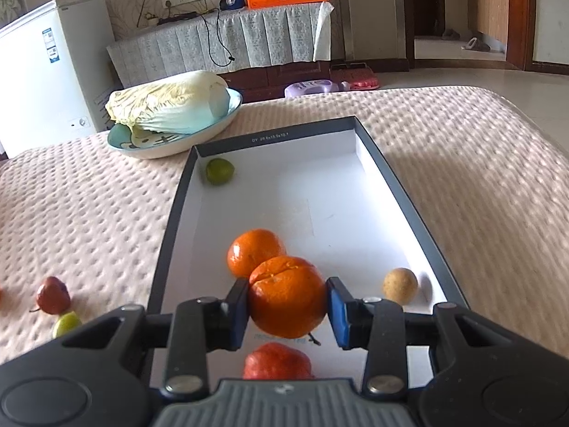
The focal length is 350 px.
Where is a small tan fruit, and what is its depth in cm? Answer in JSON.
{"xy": [400, 285], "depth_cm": 19.8}
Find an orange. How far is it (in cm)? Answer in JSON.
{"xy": [288, 294], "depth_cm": 12.6}
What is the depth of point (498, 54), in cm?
227.5
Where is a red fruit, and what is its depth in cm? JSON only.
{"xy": [276, 364], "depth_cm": 15.6}
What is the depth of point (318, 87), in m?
1.647
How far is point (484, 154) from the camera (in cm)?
33.3
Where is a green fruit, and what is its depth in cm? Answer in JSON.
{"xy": [219, 172], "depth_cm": 34.6}
